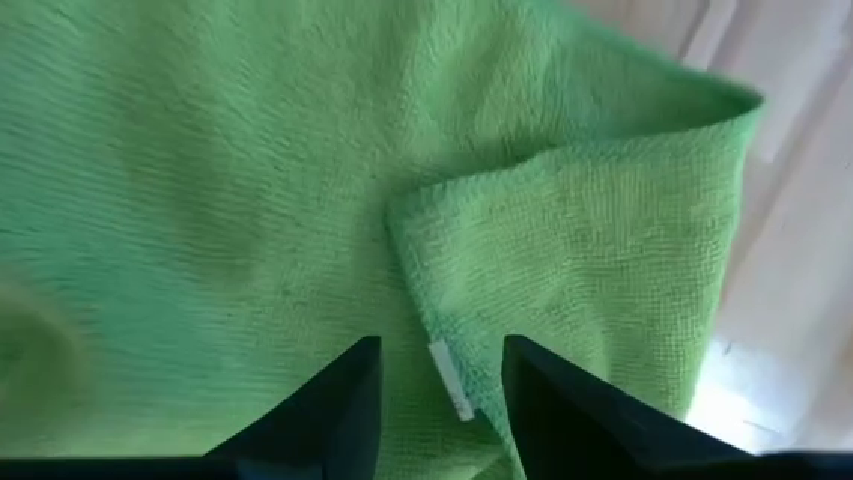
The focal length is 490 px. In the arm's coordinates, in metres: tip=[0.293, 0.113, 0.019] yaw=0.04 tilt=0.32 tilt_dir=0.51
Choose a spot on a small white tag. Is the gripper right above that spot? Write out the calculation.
Small white tag: pixel (449, 382)
Going straight down, the gripper lands at: (408, 318)
Error right in the picture ≈ 0.012 m
Error up in the picture ≈ -0.020 m
Picture right, in the arm's axes = (cos(yaw), sin(yaw)) = (cos(0.04), sin(0.04)) = (0.999, 0.040)
Picture up, in the arm's axes = (-sin(yaw), cos(yaw)) = (-0.040, 0.999)
Move = error right × picture right + error up × picture up = 0.012 × (0.999, 0.040) + (-0.020) × (-0.040, 0.999) = (0.013, -0.019) m
New position = tip + move = (0.293, 0.113) + (0.013, -0.019) = (0.306, 0.094) m
Distance to move = √(0.013² + (-0.019)²) = 0.023 m
Lined up (within 0.02 m)? 0.023 ≥ 0.02, so no
